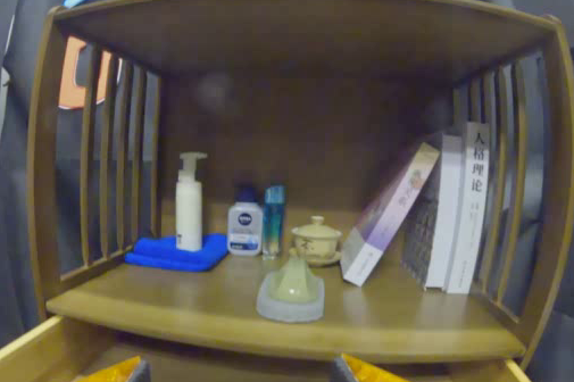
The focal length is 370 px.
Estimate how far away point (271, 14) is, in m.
0.336
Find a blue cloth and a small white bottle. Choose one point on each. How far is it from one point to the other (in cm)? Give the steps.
Blue cloth: at (156, 252), depth ~ 55.9 cm
Small white bottle: at (185, 190), depth ~ 59.7 cm
Gap in the image plane ~ 12.2 cm
Depth gap = 59.7 - 55.9 = 3.8 cm
Straight-line distance = sqrt(gap in the image plane**2 + depth gap**2) = sqrt(12.2**2 + 3.8**2) = 12.8 cm
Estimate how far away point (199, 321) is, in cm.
37.0
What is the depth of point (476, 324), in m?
0.342
